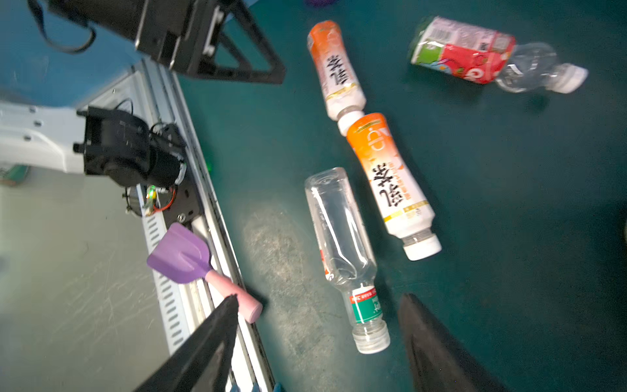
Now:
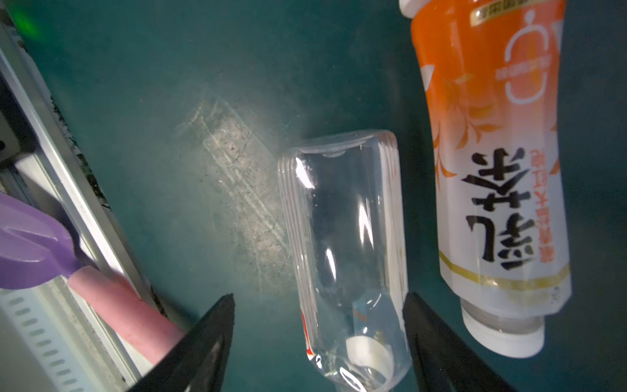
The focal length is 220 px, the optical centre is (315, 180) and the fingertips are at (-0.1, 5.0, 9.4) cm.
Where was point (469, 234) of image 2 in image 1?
[381, 198]
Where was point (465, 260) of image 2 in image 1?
[385, 211]
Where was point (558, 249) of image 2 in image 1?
[412, 194]
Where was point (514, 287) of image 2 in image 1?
[401, 213]
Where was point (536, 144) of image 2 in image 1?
[388, 160]
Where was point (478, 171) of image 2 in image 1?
[375, 174]
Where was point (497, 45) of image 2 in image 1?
[365, 137]
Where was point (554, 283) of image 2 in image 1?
[415, 207]
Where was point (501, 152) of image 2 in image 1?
[378, 165]
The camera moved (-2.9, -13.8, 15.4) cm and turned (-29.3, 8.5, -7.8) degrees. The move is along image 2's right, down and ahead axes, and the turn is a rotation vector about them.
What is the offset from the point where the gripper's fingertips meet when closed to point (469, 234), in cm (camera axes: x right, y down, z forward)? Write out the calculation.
In image 1: (381, 198)
Lens distortion: small
With the camera's turn undone = (381, 198) rotated by (29.3, -8.5, 7.8) degrees = (355, 88)
Disparity in y = 88 - 234 = -146 px
Pixels from centre = 88 - 180 = -92 px
Depth = (focal length * move down - pixels from centre * move ahead) / disparity = (220 * (-13.8) - (-92) * 15.4) / (-146) = (-3036 - (-1416.8)) / (-146) = -1619.2 / (-146) = 11.1 cm
Right of the camera = (x - centre x) * depth / focal length = (469 - 315) * 11.1 / 220 = 7.8 cm
Down from the camera = (y - centre y) * depth / focal length = (234 - 180) * 11.1 / 220 = 2.7 cm
Offset = (right, down, depth) - fingertips = (7.8, 2.7, 11.1) - (-0.1, 5.0, 9.4) = (7.9, -2.3, 1.7) cm
If I closed now, would that point be between the fingertips? no
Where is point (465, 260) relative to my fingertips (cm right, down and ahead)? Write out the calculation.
In image 1: (385, 211)
Lens distortion: small
With the camera's turn undone = (385, 211) rotated by (29.3, -8.5, 7.8) degrees = (356, 103)
Disparity in y = 103 - 260 = -157 px
Pixels from centre = 103 - 180 = -77 px
Depth = (focal length * move down - pixels from centre * move ahead) / disparity = (220 * (-13.8) - (-77) * 15.4) / (-157) = (-3036 - (-1185.8)) / (-157) = -1850.2 / (-157) = 11.8 cm
Right of the camera ≈ 8.0 cm
Down from the camera ≈ 4.1 cm
Offset = (right, down, depth) - fingertips = (8.0, 4.1, 11.8) - (-0.1, 5.0, 9.4) = (8.1, -0.9, 2.4) cm
If I closed now, would that point be between the fingertips? no
